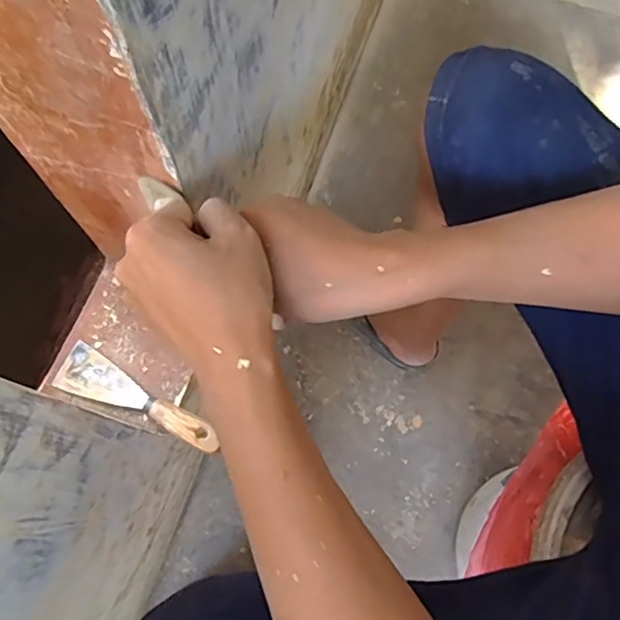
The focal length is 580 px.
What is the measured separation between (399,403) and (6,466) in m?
0.69

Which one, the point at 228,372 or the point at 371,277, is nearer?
the point at 228,372

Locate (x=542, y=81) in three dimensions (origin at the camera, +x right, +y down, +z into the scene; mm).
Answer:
(162, -159, 400)

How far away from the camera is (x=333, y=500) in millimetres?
285

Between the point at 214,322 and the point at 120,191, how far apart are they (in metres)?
0.17

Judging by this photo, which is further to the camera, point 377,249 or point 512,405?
point 512,405

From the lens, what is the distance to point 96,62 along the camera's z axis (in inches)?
10.66

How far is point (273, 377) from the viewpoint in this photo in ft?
0.95

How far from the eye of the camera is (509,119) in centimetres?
39.6

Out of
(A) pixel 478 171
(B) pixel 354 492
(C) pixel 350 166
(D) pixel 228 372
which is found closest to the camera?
(D) pixel 228 372

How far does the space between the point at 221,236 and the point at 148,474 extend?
0.29 meters

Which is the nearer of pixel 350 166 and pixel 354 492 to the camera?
pixel 354 492

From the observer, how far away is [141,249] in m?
0.32

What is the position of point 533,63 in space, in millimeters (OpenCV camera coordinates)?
(159, -176, 409)

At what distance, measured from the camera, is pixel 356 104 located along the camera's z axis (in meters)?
1.03

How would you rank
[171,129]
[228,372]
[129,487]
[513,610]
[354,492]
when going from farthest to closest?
[354,492] → [129,487] → [513,610] → [171,129] → [228,372]

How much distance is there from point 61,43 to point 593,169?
0.33m

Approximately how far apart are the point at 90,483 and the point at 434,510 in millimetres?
596

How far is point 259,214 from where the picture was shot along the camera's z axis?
36.2 centimetres

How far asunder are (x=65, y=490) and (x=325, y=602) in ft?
0.56

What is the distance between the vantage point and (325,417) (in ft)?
2.86

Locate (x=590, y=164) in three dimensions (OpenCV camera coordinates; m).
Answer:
(0.191, -0.099, 0.390)

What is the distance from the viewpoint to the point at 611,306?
0.37 metres
